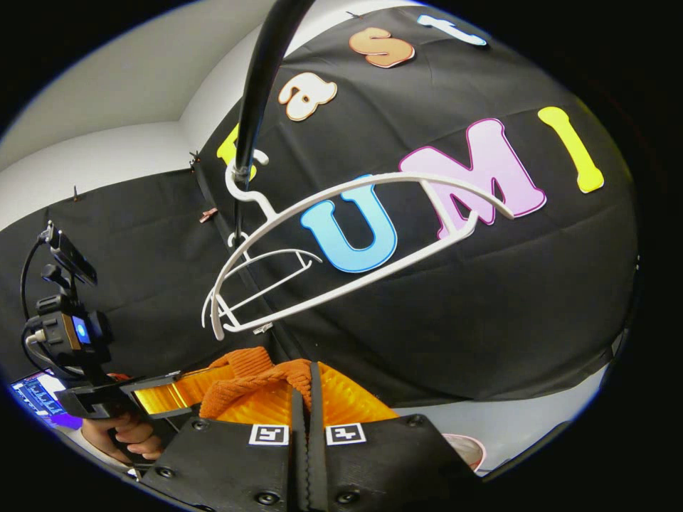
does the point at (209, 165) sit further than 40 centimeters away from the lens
Yes.
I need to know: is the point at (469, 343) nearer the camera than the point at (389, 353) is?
Yes.
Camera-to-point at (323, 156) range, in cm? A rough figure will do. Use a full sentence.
From the viewpoint of this photo, the point at (323, 156) is 69 centimeters away.
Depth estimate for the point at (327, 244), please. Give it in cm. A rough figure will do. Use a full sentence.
The depth at the point at (327, 244) is 79 centimeters.
